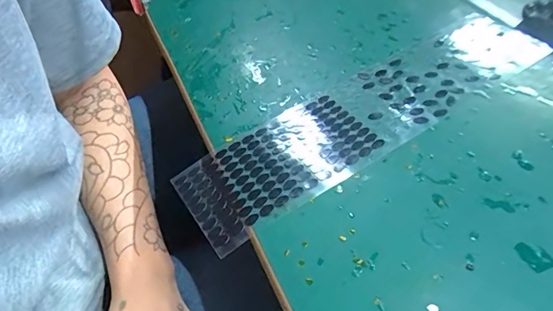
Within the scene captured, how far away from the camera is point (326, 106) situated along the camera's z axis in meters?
0.341

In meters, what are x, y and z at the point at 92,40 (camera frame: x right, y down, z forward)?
(-0.156, -0.098, 0.335)

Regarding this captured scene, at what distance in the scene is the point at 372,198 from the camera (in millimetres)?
278

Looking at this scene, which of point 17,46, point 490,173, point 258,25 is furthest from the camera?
point 258,25

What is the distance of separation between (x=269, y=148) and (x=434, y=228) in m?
0.127

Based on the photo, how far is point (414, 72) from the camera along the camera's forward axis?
0.357 m

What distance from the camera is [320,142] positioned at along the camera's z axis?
0.316 meters

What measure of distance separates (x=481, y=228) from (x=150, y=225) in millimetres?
257

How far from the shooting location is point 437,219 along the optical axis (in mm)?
262

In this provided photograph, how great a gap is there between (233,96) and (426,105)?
0.162 m

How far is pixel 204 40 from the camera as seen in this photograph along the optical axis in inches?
16.60

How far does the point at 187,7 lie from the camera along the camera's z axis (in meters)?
0.471

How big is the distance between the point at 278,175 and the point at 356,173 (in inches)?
2.19

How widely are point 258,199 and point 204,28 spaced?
24.1cm

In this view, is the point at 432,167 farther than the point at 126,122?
No

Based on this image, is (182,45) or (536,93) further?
(182,45)

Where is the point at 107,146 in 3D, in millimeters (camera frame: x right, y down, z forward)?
(-154, -9, 363)

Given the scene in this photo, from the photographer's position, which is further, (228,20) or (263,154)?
(228,20)

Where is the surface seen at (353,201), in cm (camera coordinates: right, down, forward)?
(5.2, 3.1, 27.9)

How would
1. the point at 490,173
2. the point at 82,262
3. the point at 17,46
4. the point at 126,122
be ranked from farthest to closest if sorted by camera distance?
1. the point at 126,122
2. the point at 82,262
3. the point at 490,173
4. the point at 17,46

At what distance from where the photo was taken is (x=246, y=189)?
0.288 m

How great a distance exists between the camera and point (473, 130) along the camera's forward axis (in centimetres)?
31.1

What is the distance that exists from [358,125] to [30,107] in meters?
0.227
